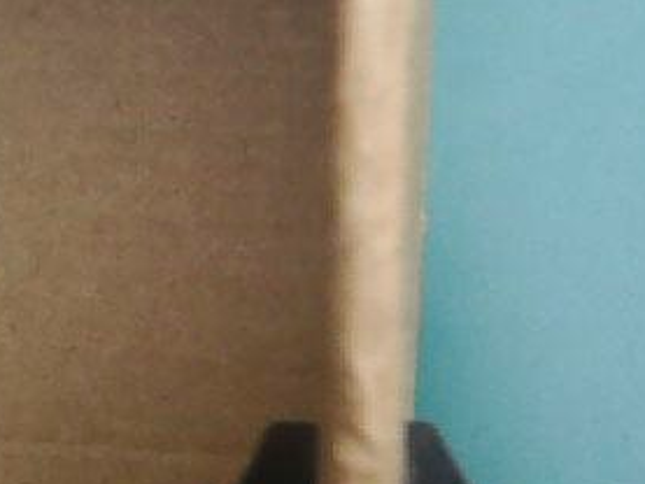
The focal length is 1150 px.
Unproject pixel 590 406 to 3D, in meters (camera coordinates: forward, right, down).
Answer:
(0.311, 0.072, 0.044)

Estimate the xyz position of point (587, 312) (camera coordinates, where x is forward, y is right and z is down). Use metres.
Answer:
(0.316, 0.073, 0.019)

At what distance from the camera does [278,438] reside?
4.44 inches

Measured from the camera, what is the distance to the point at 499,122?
1.082ft

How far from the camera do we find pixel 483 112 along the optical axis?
1.086 feet

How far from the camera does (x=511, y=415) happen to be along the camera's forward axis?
313 millimetres

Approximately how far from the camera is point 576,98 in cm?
32.8

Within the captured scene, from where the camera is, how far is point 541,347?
0.32 m

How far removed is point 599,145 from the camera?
12.79 inches

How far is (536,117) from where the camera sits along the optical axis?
0.33 m

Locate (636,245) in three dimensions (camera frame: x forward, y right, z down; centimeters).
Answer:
(31.8, 8.7, 0.1)

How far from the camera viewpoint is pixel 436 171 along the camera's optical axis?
1.080 feet
